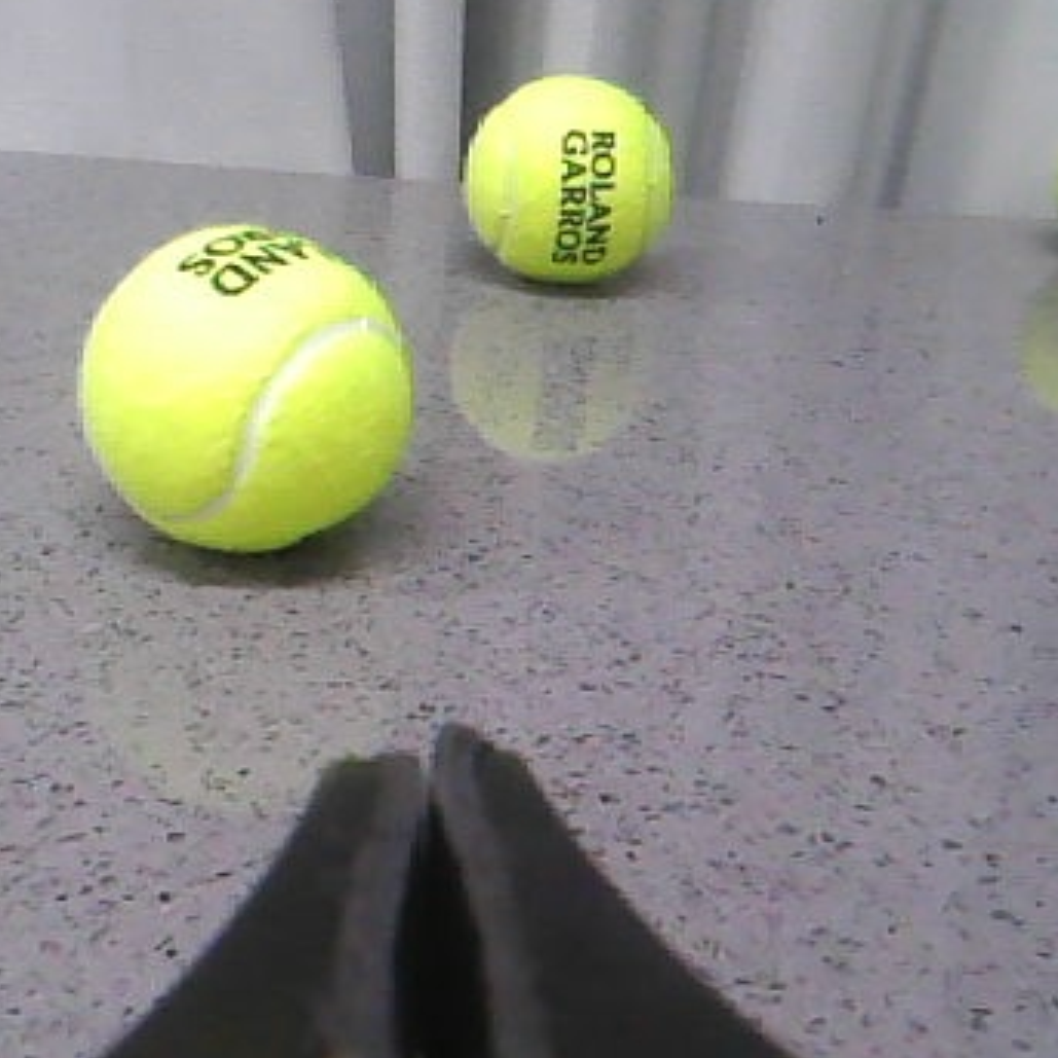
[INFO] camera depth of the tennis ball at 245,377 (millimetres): 285
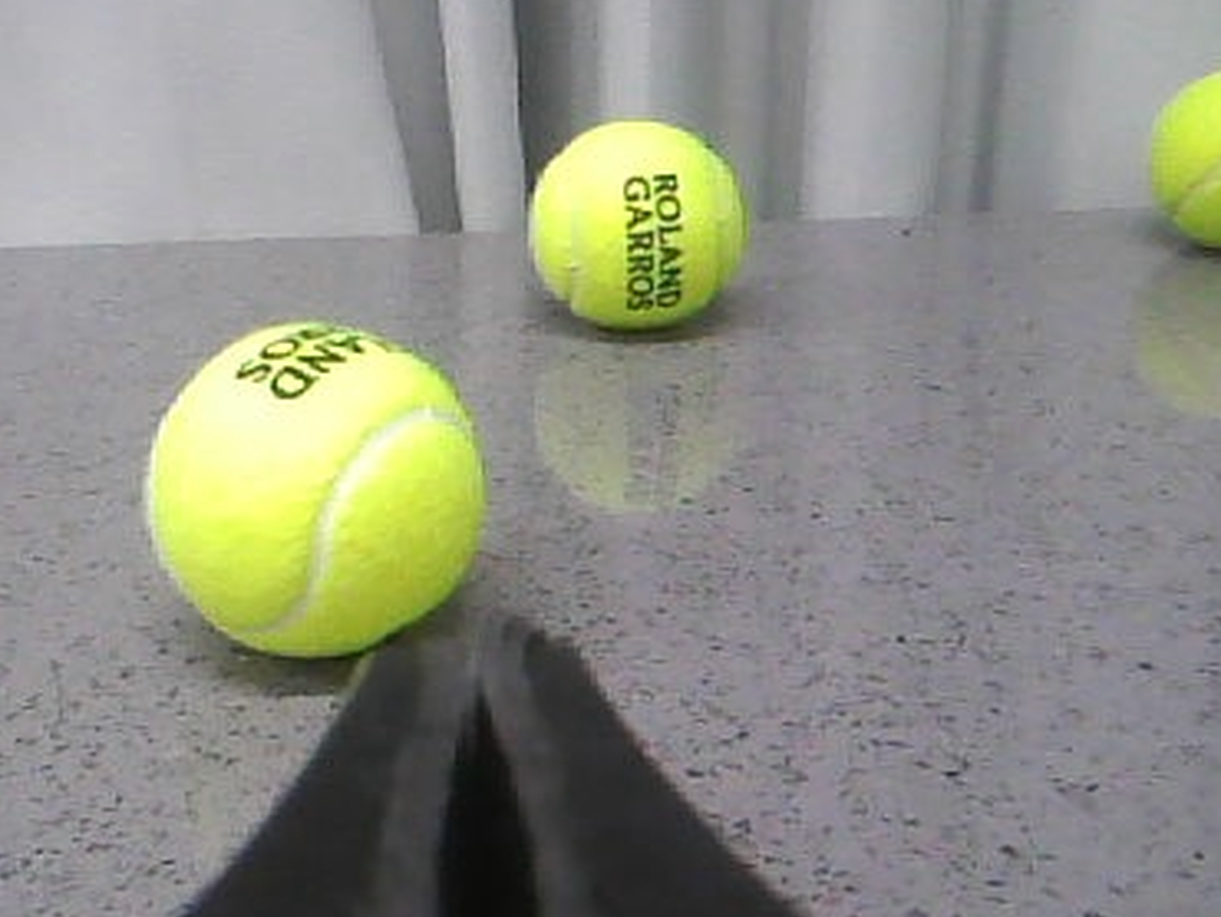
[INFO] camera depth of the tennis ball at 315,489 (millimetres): 299
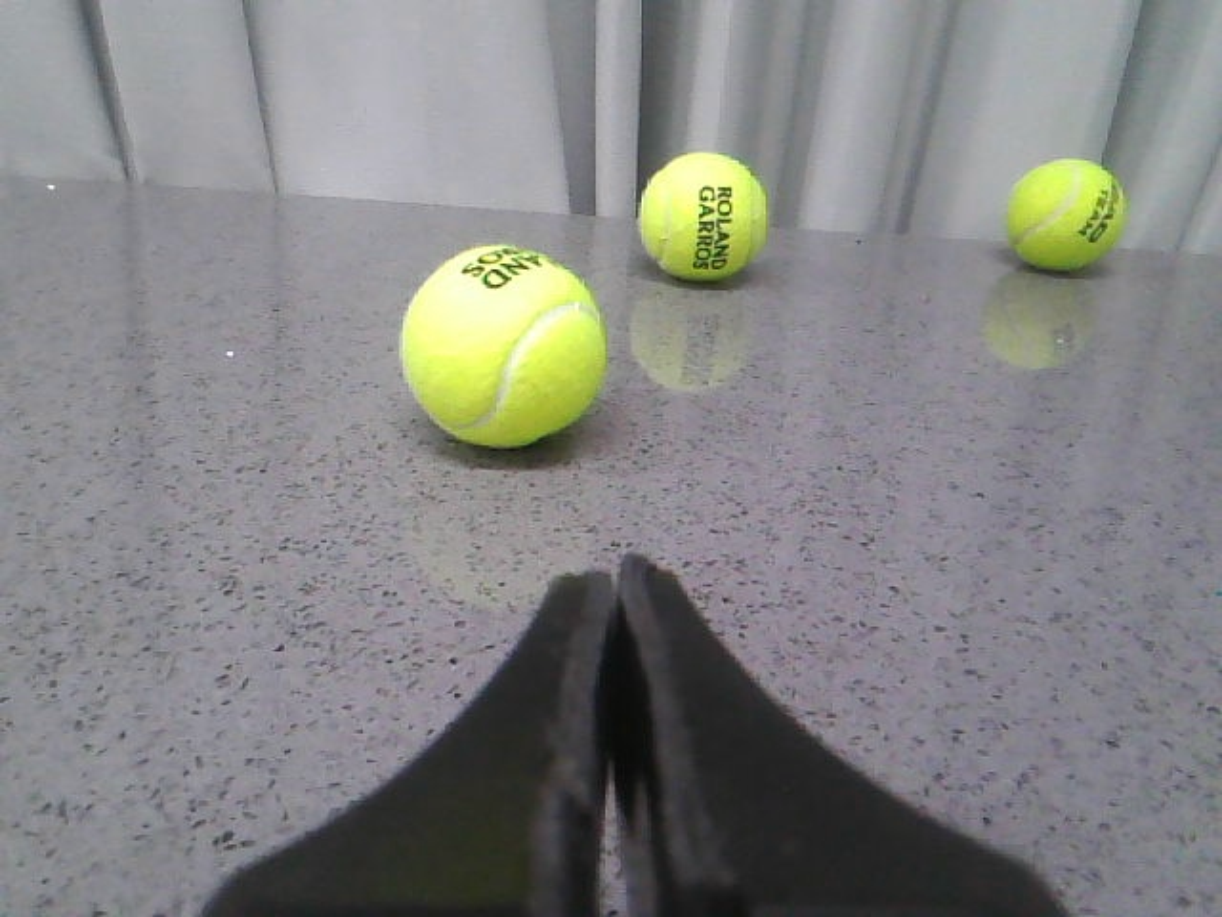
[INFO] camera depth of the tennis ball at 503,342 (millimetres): 286
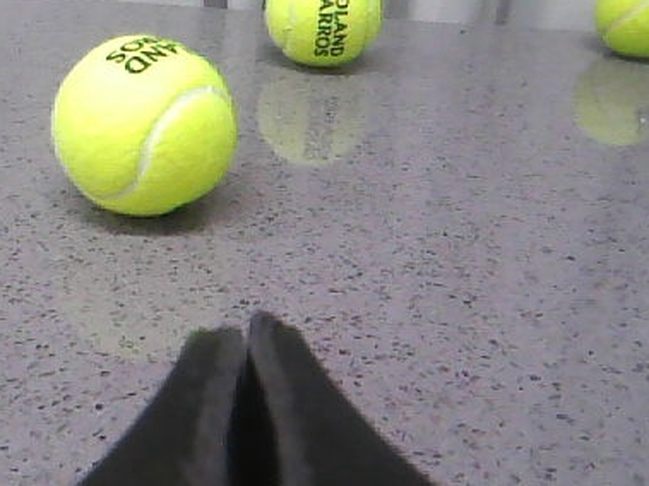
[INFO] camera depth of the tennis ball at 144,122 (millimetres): 286
